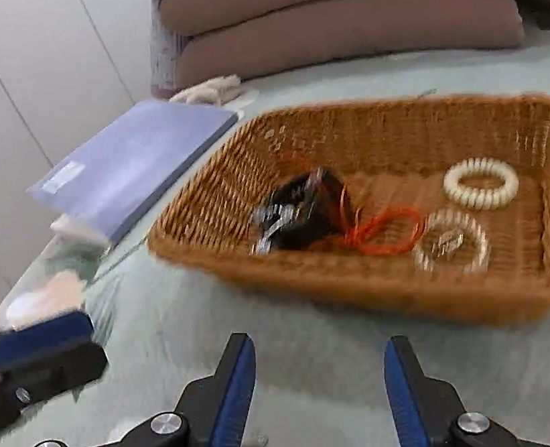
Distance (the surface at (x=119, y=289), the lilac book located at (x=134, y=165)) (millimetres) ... 188
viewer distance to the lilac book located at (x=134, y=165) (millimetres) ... 493
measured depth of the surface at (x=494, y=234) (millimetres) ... 236
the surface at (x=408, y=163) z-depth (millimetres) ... 319
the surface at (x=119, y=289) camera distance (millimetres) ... 363
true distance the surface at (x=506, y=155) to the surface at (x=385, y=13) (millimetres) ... 356
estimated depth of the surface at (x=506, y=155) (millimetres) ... 274
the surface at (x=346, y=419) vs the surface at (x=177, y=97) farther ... surface at (x=177, y=97)
